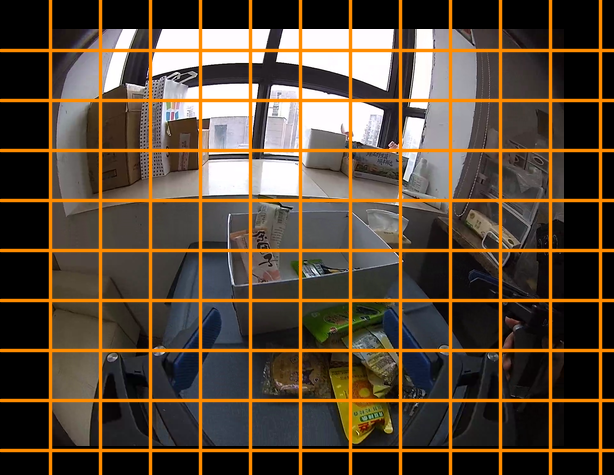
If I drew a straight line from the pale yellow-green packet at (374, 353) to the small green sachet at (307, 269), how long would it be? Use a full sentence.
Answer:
Going straight from the pale yellow-green packet at (374, 353) to the small green sachet at (307, 269) covers 240 mm.
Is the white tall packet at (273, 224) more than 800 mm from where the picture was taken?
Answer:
No
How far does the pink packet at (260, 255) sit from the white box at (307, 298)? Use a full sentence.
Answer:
Between the white box at (307, 298) and the pink packet at (260, 255), the distance is 116 mm.
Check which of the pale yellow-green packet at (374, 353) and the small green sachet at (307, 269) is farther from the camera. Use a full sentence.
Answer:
Looking at the pale yellow-green packet at (374, 353) and the small green sachet at (307, 269), the one further back is the small green sachet.
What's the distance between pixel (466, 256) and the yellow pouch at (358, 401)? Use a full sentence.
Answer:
Measured in 3D, the distance from pixel (466, 256) to the yellow pouch at (358, 401) is 1151 mm.
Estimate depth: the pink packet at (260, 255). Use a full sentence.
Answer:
The camera is separated from the pink packet at (260, 255) by 339 mm.
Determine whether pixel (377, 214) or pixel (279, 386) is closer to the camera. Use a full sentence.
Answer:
Comparing how far pixel (377, 214) and pixel (279, 386) are from the camera, the nearer is pixel (279, 386).
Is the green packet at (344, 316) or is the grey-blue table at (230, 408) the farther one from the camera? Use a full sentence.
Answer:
Out of the green packet at (344, 316) and the grey-blue table at (230, 408), the one further from the camera is the green packet.
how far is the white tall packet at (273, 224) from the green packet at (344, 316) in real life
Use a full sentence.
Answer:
The 3D distance between the green packet at (344, 316) and the white tall packet at (273, 224) comes to 205 mm.
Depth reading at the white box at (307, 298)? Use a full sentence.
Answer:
The z-distance from the camera to the white box at (307, 298) is 282 mm.
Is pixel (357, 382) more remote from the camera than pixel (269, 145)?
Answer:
No
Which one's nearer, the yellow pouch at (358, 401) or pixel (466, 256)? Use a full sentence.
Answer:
Looking at the yellow pouch at (358, 401) and pixel (466, 256), the camera sits closer to the yellow pouch at (358, 401).
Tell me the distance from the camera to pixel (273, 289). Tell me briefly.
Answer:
The z-distance from the camera to pixel (273, 289) is 248 mm.
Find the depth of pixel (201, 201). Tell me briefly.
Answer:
Pixel (201, 201) is at a depth of 426 mm.
